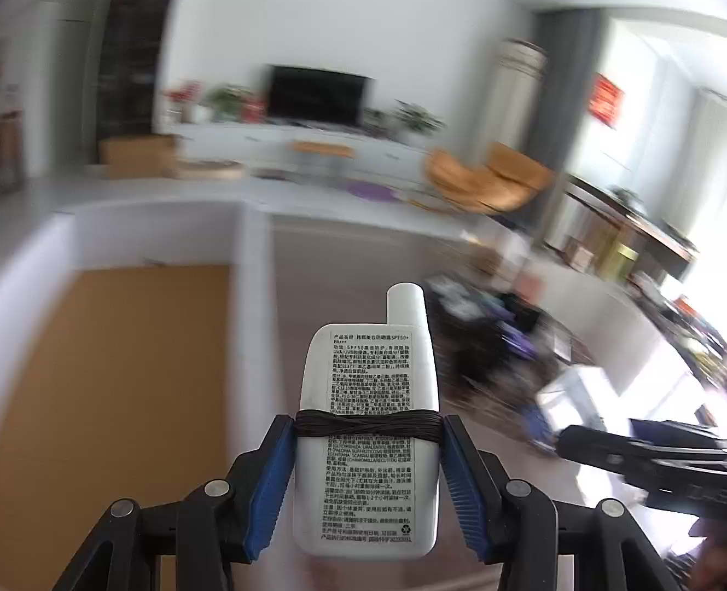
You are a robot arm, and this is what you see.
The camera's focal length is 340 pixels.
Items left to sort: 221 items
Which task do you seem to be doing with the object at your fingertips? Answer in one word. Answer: Grasping
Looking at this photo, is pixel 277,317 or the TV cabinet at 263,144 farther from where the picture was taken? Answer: Measured from the camera, the farther of pixel 277,317 and the TV cabinet at 263,144 is the TV cabinet at 263,144.
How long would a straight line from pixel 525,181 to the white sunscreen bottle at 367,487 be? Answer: Pixel 525,181 and the white sunscreen bottle at 367,487 sit about 262.8 cm from each other.
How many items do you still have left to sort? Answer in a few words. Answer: 221 items
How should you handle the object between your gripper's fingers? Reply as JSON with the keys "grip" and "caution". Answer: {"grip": "hold the sides gently but firmly", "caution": "avoid squeezing hard or knocking the cap"}
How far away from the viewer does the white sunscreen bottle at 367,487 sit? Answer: Relative to the camera, the white sunscreen bottle at 367,487 sits at a depth of 9.3 cm.
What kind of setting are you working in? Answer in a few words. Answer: A bright indoor living room
